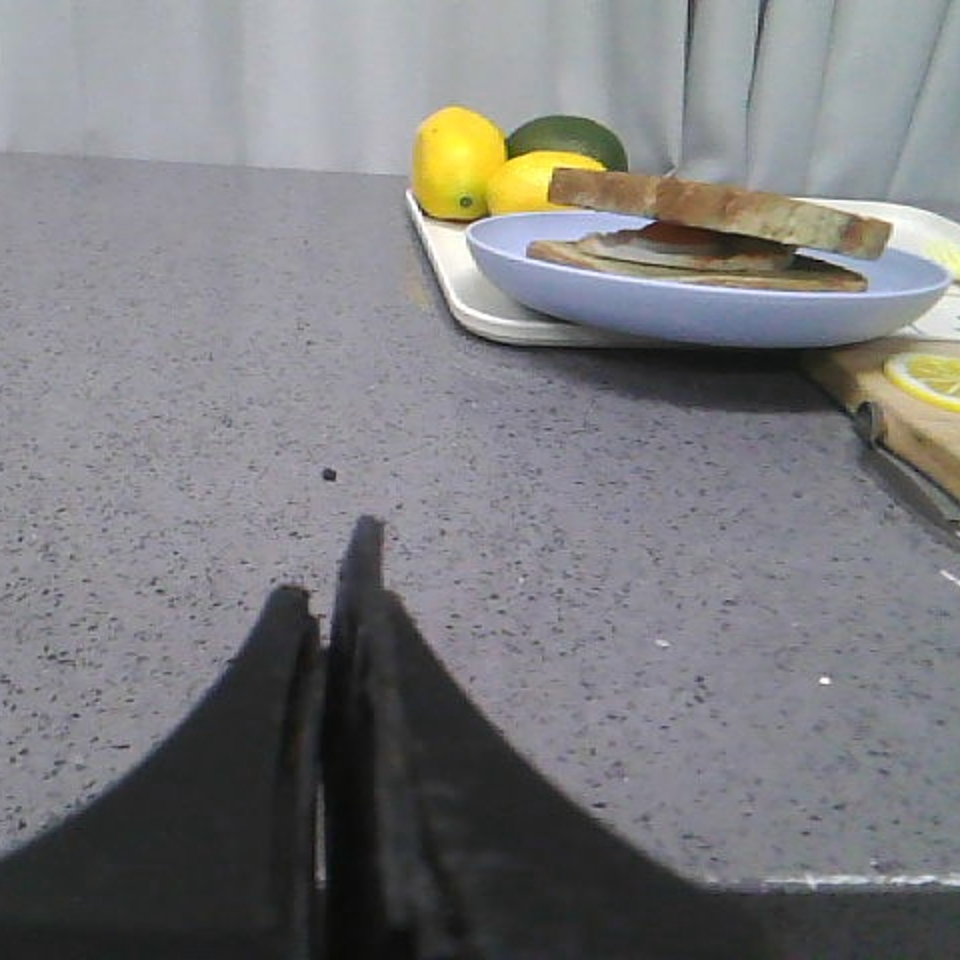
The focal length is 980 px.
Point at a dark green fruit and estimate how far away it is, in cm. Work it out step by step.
Position in the image: (567, 139)
Opposite edges: (511, 132), (622, 147)
Size in pixels = √((622 - 511)² + (147 - 132)²) = 112 px
Real size ≈ 7.2 cm
Distance from the camera = focal length · real size / size in pixels = 980 · 7.2 / 112 = 63.0 cm
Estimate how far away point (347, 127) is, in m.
0.757
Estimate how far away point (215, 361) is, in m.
0.440
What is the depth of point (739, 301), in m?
0.391
